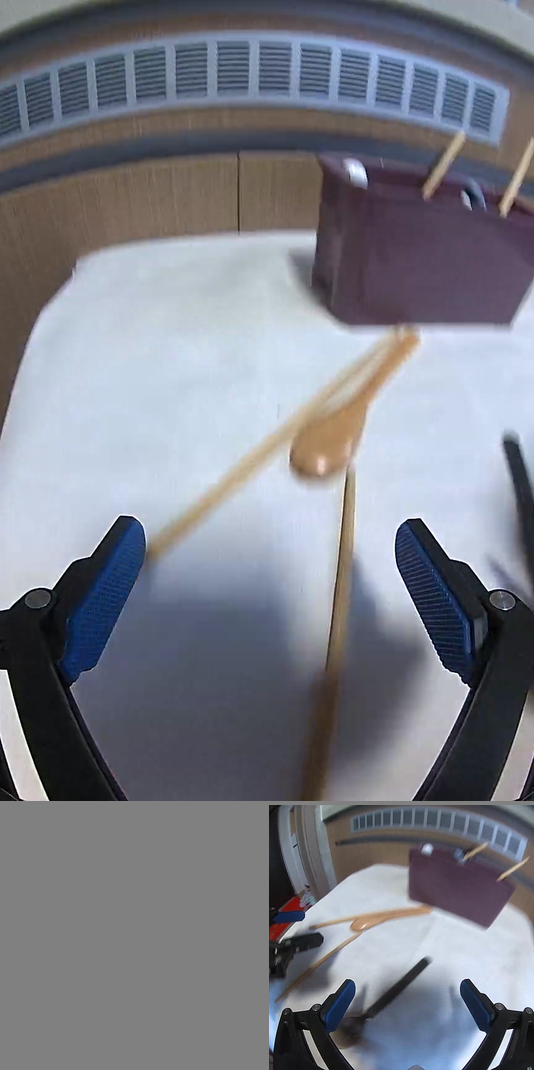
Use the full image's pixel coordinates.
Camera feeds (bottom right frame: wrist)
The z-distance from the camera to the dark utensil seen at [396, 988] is 143 millimetres.
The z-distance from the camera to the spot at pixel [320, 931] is 203 millimetres.
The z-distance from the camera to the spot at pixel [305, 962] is 163 millimetres.
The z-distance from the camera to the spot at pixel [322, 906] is 256 millimetres.
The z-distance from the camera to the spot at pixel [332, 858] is 507 millimetres.
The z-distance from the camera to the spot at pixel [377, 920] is 207 millimetres.
